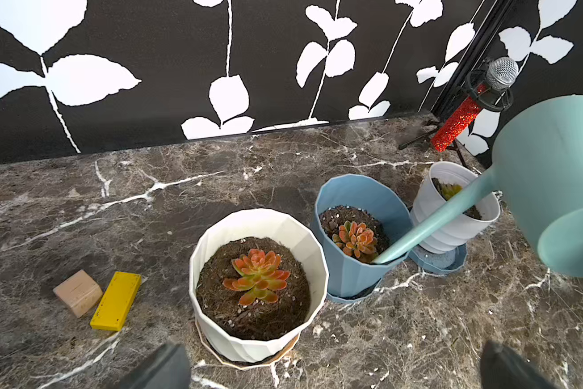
left or right from the fingertips to the small white pot at [259, 222]	left
fingertip closer (the blue pot at [349, 190] or the watering can at [572, 174])	the watering can
the small white pot at [259, 222] depth along approach from the fingertips	9.2in
